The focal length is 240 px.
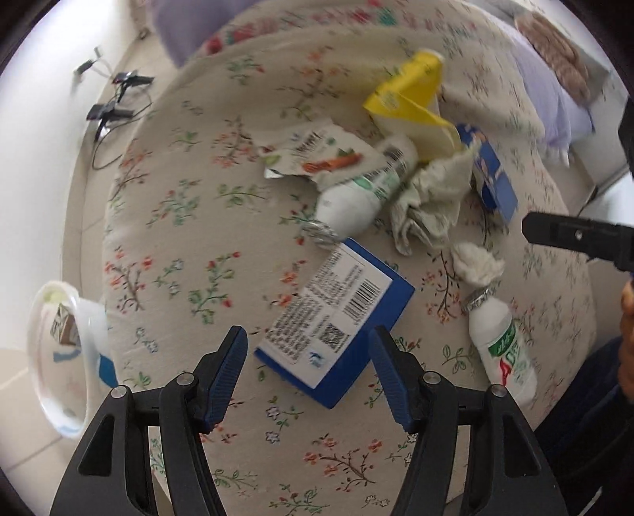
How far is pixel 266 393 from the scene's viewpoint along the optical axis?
144mm

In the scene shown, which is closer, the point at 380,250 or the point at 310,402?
the point at 310,402

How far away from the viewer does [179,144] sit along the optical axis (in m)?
0.197

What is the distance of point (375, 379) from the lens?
0.500 feet

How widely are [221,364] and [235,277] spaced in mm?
93

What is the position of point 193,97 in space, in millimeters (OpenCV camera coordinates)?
(-114, -152, 171)

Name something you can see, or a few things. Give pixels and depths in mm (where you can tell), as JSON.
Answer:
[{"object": "beige floral bedspread", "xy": [190, 223], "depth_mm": 178}, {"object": "flat blue carton", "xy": [335, 322], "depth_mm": 139}, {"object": "torn snack wrapper", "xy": [317, 155], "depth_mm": 182}, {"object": "crumpled pale green paper napkin", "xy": [432, 199], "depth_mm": 158}, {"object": "clear plastic trash bag", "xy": [59, 358]}]

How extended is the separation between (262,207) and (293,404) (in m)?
0.148

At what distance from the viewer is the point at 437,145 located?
15.9 centimetres

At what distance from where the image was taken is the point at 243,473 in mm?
120

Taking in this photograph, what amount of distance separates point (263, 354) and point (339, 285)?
62mm

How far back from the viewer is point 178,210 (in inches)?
7.10

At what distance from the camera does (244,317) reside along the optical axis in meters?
0.159

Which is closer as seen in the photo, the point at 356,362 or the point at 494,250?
the point at 356,362

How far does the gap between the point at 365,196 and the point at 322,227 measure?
0.036 m

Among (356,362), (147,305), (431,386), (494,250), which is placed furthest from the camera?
(494,250)

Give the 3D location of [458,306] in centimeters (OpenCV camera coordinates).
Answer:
(11.7, 3.9, 17.4)

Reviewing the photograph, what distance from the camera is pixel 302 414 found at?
5.57 inches
